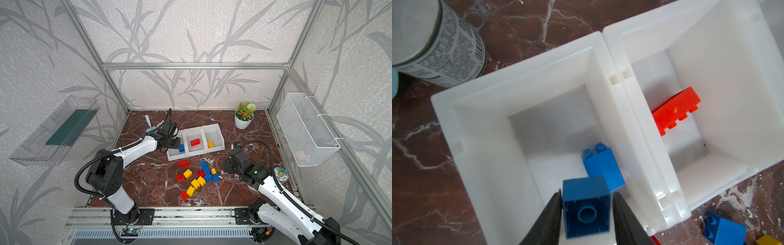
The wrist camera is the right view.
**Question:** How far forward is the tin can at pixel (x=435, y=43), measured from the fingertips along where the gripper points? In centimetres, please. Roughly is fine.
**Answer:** 6 cm

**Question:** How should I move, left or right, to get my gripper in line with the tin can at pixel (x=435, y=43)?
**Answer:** Left

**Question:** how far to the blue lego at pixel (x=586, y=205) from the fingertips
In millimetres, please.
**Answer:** 4 mm

